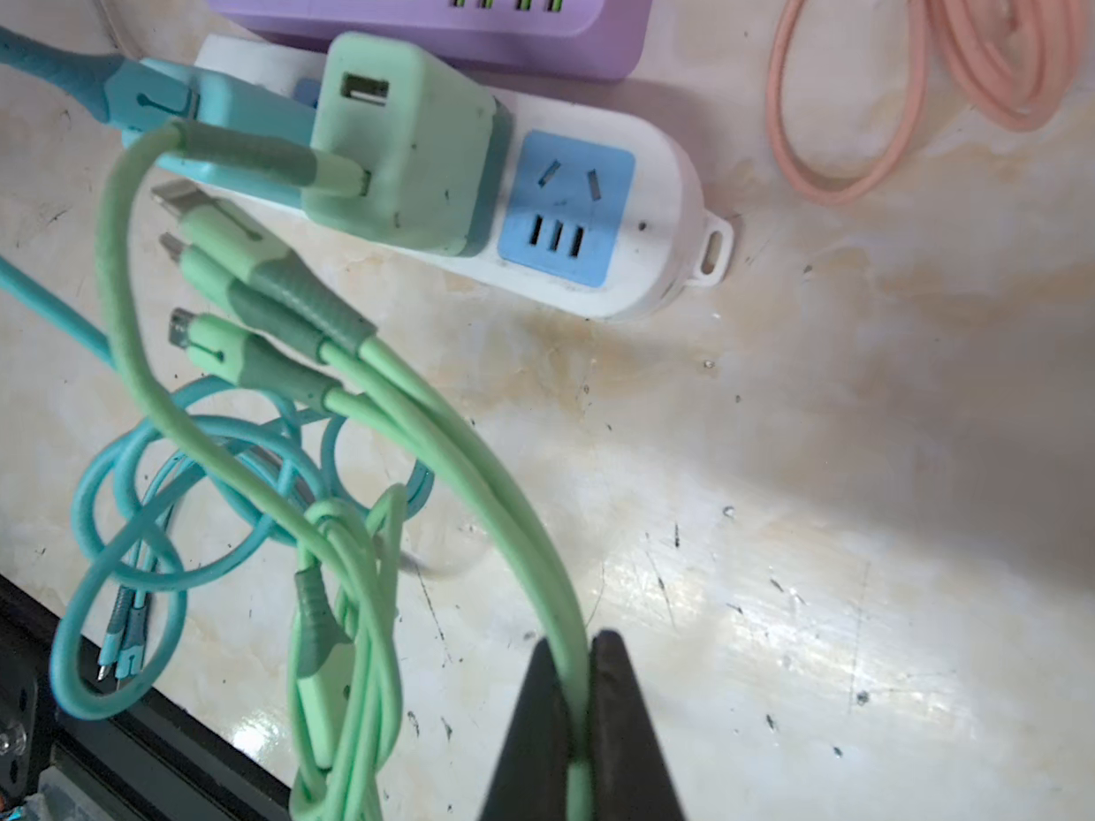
Query: To centre the green plug in the frame, would a right or left pan of the camera help?
Result: left
Query: If you stood in front of the camera looking at it, would the green plug be on your right?
Result: yes
